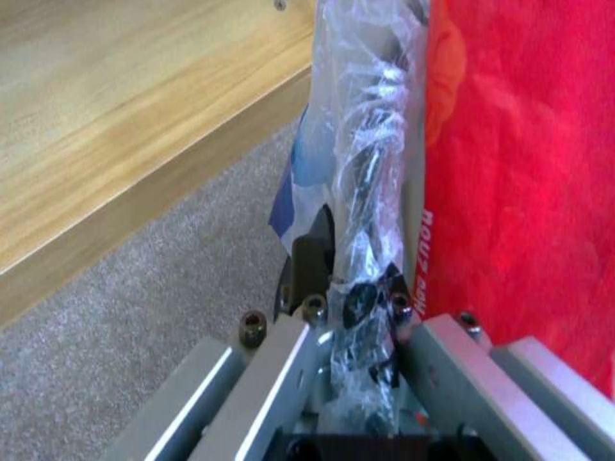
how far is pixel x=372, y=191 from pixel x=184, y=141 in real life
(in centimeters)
roughly 25.5 centimetres
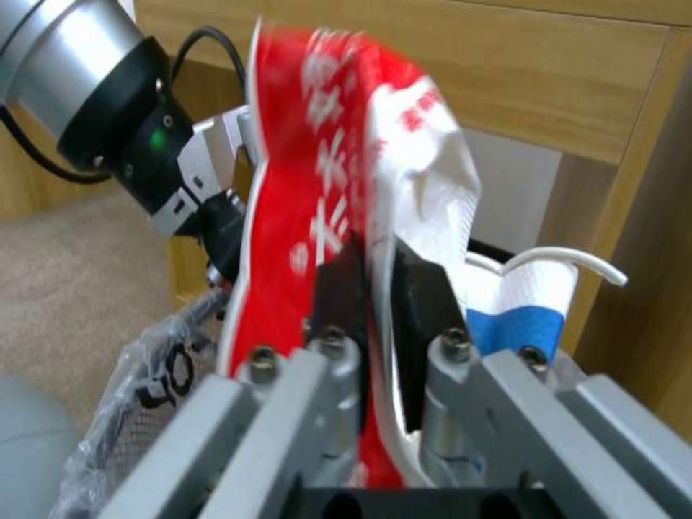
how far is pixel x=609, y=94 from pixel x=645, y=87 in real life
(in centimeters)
roughly 2.2 centimetres
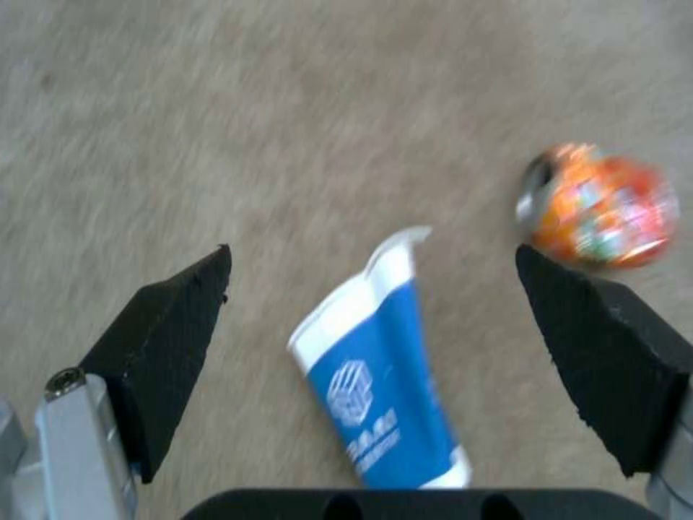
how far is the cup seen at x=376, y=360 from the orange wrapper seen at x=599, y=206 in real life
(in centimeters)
roughly 23.0 centimetres
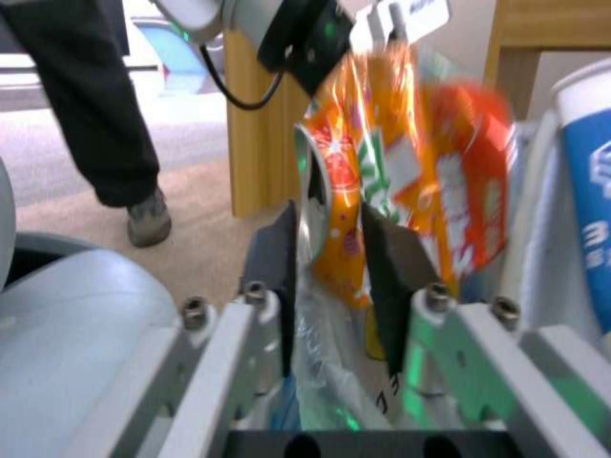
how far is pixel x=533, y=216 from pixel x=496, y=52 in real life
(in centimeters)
roughly 35.6 centimetres
